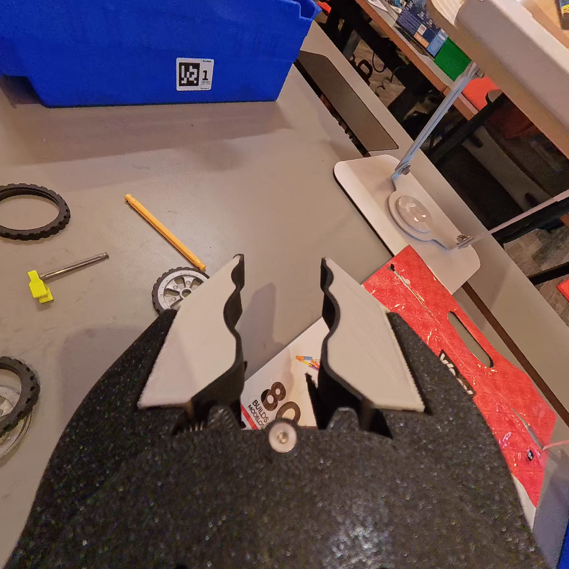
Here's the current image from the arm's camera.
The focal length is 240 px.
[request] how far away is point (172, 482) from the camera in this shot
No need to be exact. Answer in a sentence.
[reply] The depth is 2 inches.
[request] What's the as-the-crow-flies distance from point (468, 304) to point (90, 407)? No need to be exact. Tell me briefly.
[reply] Close to 15 inches.
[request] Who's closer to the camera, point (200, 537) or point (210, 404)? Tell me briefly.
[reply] Point (200, 537).
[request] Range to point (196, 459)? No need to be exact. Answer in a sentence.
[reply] That's 2 inches.
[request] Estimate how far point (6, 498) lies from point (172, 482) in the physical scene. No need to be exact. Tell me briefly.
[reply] 6 inches or so.
